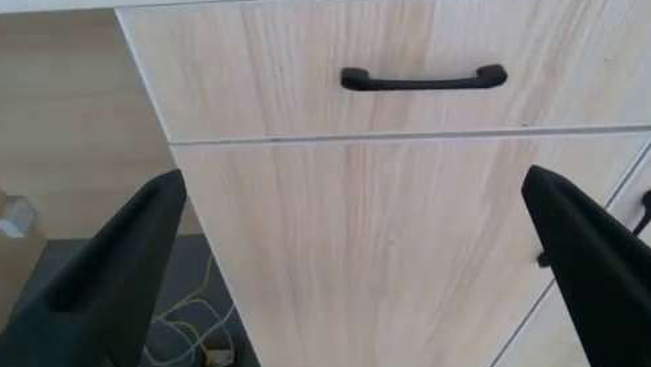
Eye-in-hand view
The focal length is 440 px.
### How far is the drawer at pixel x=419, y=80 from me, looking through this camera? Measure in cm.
34.9 centimetres

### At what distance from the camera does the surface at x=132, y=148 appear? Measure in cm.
109.7 centimetres

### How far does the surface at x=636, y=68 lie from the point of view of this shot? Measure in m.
0.362 metres

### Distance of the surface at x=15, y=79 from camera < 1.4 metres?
Yes

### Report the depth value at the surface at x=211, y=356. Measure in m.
1.140 metres

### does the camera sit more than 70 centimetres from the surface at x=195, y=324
Yes

